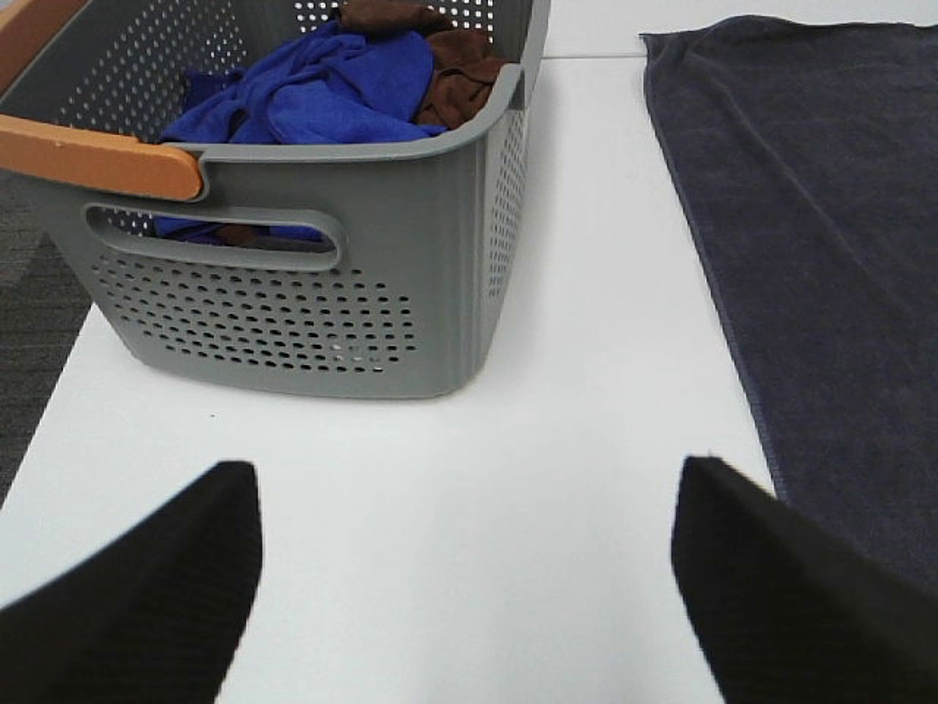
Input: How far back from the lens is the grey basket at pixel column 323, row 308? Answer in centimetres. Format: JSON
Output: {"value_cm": 36.5}
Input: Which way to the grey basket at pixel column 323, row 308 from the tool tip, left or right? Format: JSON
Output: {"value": "left"}
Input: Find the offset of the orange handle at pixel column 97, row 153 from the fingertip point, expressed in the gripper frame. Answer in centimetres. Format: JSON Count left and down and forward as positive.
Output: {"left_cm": 14.4, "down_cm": -3.1, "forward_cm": 19.6}
